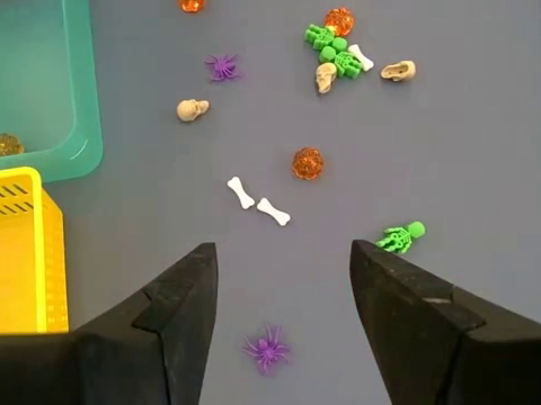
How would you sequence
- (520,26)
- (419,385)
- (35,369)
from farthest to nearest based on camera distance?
(520,26), (419,385), (35,369)

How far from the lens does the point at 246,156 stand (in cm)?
28.0

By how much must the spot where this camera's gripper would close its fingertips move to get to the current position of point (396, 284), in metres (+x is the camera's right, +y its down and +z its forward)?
(0.024, -0.001, -0.029)

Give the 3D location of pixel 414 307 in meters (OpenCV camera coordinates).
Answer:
(0.028, 0.021, 0.074)

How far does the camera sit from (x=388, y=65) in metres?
0.300

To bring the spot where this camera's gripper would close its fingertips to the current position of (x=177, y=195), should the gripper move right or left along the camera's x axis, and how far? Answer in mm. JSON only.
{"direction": "left", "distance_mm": 72}

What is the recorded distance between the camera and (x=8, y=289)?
0.241m

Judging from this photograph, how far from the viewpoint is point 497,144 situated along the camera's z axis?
299mm

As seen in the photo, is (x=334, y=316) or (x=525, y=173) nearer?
(x=334, y=316)

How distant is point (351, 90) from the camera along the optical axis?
0.300 m

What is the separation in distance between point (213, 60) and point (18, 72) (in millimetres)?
159

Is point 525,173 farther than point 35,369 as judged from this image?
Yes

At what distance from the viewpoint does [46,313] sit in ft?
0.635

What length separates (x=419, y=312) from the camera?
0.072 m

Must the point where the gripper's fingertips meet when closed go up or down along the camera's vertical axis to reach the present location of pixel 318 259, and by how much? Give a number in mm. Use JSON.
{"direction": "down", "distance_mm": 23}

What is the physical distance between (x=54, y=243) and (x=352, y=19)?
0.287 metres

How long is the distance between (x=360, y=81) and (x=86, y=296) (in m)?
0.266

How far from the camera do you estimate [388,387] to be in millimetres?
87

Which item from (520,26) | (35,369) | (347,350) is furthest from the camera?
(520,26)

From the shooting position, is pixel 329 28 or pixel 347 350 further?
pixel 329 28

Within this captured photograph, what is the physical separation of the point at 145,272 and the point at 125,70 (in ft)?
0.541

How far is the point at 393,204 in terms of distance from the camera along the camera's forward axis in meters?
0.280

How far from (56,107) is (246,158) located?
0.512ft

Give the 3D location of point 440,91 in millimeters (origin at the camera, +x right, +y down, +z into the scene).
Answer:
(138, -91, 307)

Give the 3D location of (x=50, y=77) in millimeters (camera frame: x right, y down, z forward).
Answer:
(-179, -102, 283)

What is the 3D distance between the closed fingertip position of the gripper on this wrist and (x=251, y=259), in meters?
0.155

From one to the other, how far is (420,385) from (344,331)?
19.1 centimetres
